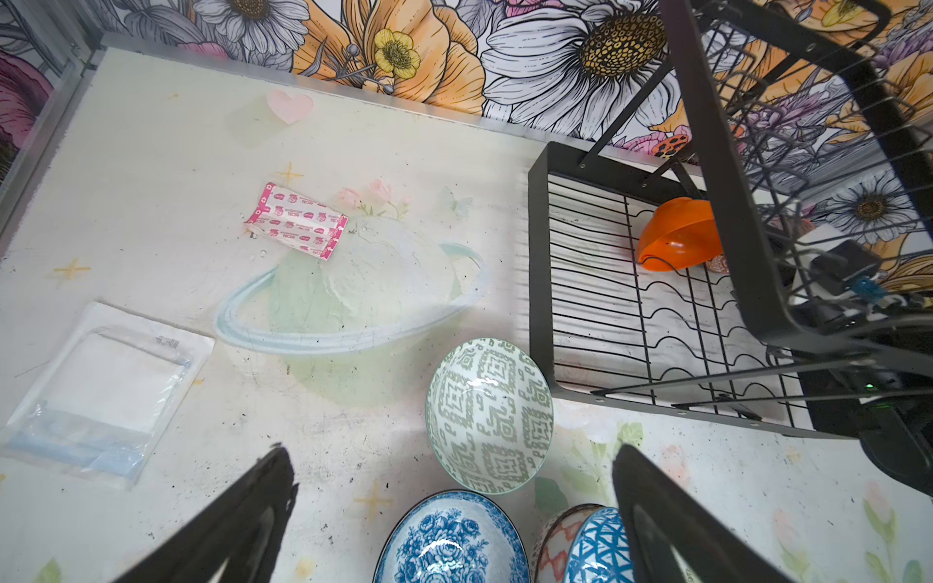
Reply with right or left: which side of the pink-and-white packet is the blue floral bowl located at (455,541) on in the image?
right
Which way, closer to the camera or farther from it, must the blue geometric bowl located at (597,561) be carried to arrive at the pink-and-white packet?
farther
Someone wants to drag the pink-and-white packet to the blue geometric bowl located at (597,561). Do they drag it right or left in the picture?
right
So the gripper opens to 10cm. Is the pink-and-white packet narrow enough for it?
yes
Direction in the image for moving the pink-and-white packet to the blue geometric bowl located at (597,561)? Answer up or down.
down
